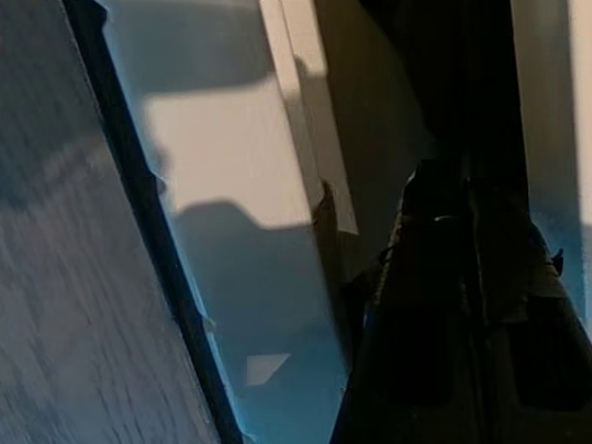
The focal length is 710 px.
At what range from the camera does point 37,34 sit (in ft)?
1.530

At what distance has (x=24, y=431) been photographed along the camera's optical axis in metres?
0.572

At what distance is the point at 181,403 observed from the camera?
23.35 inches

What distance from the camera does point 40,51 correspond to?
471 mm

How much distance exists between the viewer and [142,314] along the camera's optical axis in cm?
55.4

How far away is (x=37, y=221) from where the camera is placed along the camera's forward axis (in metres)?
0.512

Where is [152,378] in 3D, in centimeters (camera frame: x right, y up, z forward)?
(-11.2, -12.4, 57.8)

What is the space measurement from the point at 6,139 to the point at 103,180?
0.065m

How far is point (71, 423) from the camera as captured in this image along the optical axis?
22.74 inches

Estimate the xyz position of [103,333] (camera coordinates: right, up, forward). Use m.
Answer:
(-0.142, -0.084, 0.554)

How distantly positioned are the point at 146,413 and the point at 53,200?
0.630 feet

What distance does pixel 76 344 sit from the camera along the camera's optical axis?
0.553m

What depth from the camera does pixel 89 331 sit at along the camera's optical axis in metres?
0.551

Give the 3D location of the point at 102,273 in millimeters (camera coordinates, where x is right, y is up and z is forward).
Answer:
(-138, -37, 535)
